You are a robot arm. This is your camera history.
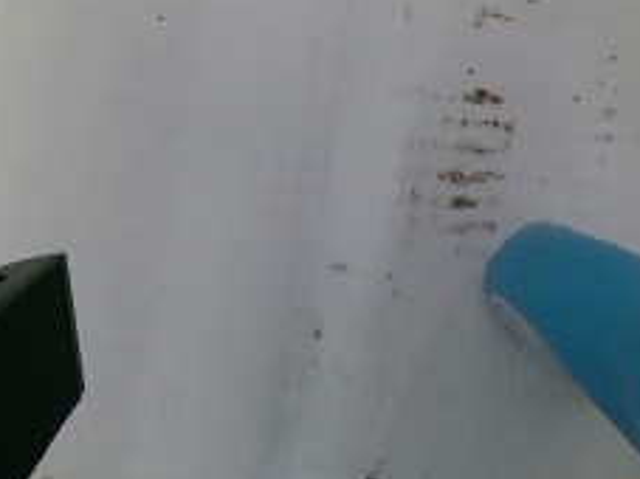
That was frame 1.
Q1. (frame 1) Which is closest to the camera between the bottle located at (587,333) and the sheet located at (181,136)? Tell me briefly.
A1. Looks like the bottle.

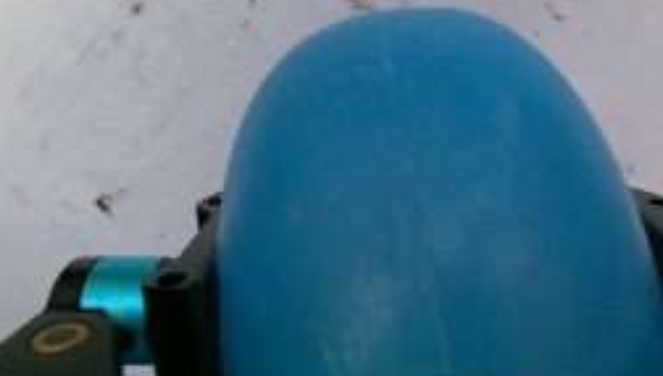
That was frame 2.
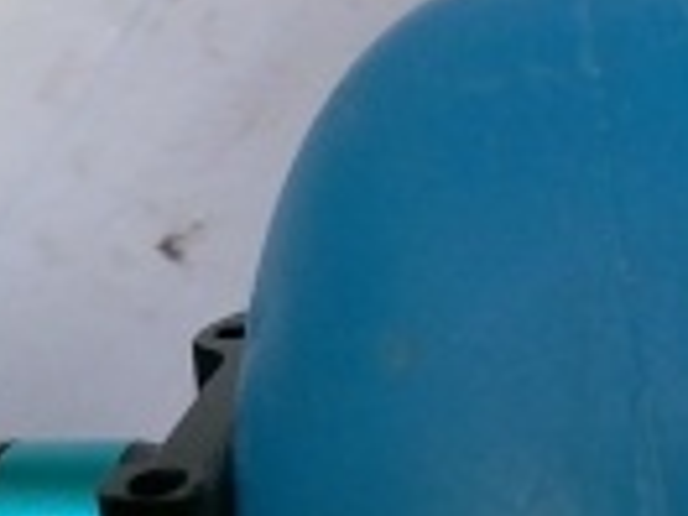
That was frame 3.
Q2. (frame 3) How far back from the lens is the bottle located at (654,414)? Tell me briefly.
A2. Around 6.9 centimetres.

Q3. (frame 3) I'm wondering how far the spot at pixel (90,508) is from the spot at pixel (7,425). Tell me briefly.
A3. approx 25.4 centimetres

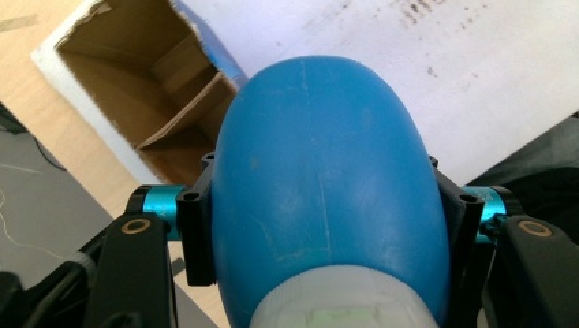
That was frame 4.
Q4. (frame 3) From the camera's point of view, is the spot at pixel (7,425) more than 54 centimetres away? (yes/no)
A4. no

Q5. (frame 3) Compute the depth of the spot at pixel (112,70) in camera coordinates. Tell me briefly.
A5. Around 30.4 centimetres.

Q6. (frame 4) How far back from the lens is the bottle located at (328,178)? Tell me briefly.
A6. Estimated at 7.1 centimetres.

